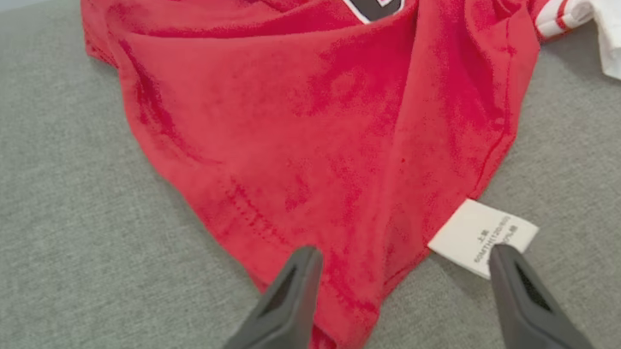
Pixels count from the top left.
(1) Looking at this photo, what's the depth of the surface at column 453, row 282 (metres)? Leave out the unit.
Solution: 0.141
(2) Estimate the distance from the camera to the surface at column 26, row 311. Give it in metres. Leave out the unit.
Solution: 0.151
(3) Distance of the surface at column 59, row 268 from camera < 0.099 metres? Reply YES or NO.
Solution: NO
